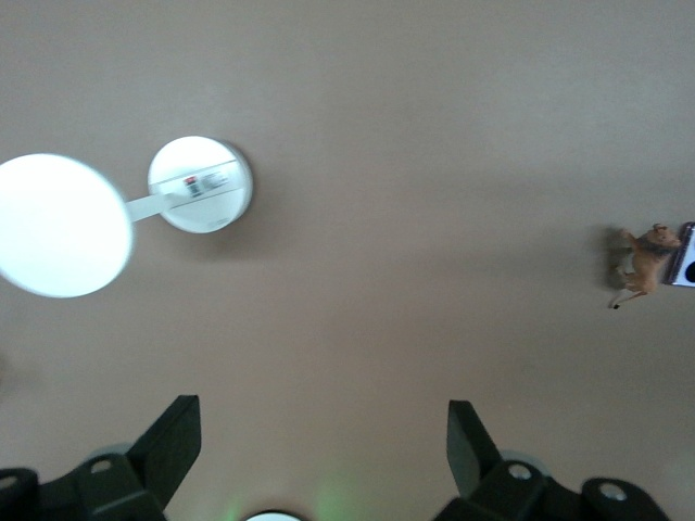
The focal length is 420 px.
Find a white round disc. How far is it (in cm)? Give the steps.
Location: (66, 227)
Opposite edges: (66, 157), (66, 296)
Span in pixels = 296 − 157 = 139 px
True span ≈ 11.5 cm
Distance from the camera = focal length × true span / span in pixels = 420 × 11.5 / 139 = 34.7 cm
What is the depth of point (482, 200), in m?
0.55
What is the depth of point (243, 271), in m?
0.58
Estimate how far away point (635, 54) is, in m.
0.50
